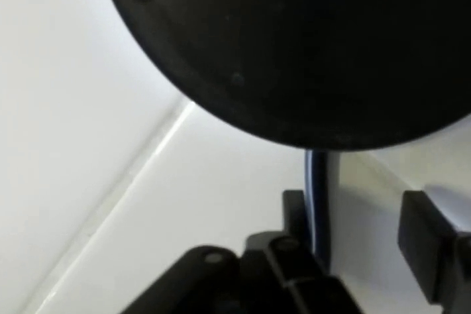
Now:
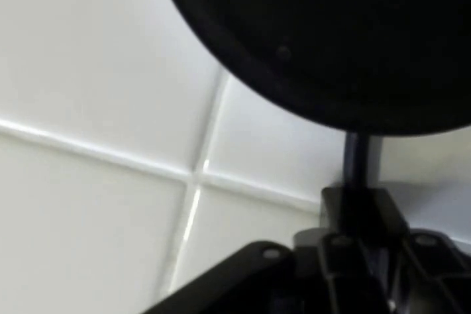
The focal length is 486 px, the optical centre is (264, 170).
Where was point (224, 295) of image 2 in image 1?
on the gripper
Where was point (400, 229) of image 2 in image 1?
on the gripper
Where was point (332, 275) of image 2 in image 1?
on the gripper
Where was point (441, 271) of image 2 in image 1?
on the gripper
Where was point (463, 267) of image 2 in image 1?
on the gripper
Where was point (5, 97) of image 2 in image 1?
out of view
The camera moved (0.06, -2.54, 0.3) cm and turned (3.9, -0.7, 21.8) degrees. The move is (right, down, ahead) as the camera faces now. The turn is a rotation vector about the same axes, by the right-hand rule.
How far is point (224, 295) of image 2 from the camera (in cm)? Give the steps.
Match in image 1: it moves with the camera, so can't triangulate
Depth by eye ≈ 10.4 cm
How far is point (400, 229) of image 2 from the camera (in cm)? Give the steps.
Match in image 1: it moves with the camera, so can't triangulate
Depth by eye ≈ 13.7 cm
